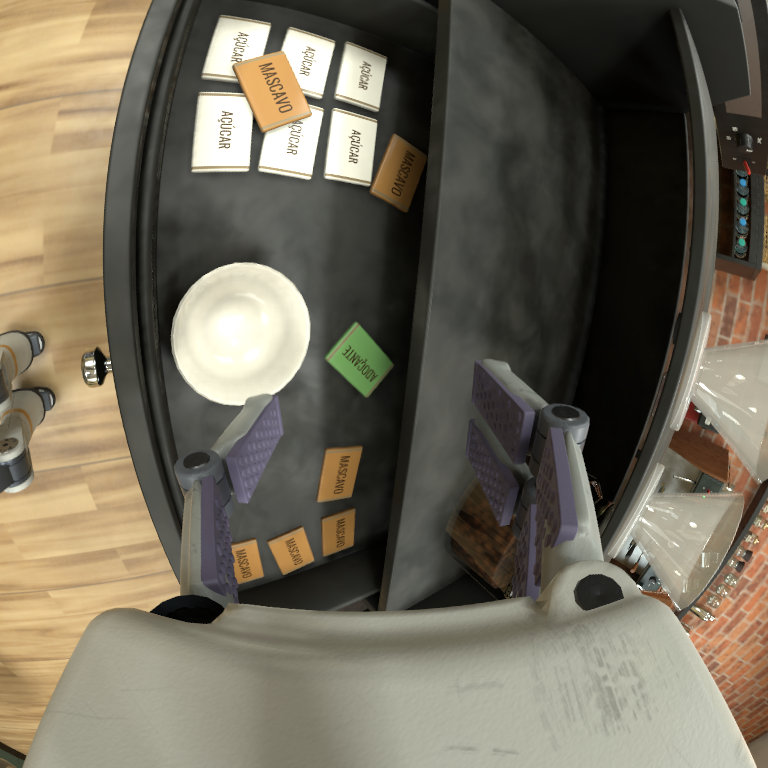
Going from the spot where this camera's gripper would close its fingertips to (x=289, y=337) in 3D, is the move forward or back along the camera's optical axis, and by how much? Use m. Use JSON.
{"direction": "forward", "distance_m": 0.103}

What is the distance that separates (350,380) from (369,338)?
3.9 cm

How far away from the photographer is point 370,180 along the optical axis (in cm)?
23.8

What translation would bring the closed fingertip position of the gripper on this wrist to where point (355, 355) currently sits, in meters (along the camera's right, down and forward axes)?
(-0.021, -0.040, 0.157)

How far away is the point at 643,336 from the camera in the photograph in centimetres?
29.3

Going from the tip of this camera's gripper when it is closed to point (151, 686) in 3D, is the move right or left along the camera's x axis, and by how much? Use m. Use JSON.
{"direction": "left", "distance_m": 0.022}

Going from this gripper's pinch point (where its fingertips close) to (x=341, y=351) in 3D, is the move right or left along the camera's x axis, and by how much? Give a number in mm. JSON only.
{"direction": "left", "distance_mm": 31}

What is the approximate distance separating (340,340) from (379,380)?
57 mm

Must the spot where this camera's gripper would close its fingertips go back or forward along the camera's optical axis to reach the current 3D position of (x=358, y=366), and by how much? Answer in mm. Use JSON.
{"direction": "forward", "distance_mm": 163}

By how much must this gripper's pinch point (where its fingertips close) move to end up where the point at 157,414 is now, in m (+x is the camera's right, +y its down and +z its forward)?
(-0.117, -0.001, 0.027)

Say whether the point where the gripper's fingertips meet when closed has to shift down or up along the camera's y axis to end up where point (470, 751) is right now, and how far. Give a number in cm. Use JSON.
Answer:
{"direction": "down", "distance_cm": 1.6}

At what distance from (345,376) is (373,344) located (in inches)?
1.43

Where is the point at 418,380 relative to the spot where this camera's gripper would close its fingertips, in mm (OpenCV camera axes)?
(25, -19, 86)

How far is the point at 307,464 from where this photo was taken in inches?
11.86

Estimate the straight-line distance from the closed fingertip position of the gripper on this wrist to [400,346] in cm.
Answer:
19.6

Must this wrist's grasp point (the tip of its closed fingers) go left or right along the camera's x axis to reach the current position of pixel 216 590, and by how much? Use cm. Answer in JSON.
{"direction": "left", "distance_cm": 3.0}

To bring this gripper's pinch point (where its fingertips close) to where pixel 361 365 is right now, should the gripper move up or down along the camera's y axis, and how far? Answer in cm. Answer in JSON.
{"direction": "up", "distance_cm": 3.2}

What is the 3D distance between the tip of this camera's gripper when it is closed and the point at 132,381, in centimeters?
11.6

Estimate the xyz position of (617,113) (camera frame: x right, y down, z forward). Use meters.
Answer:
(0.266, -0.309, 0.244)

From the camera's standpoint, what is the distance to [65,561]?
80.3 centimetres
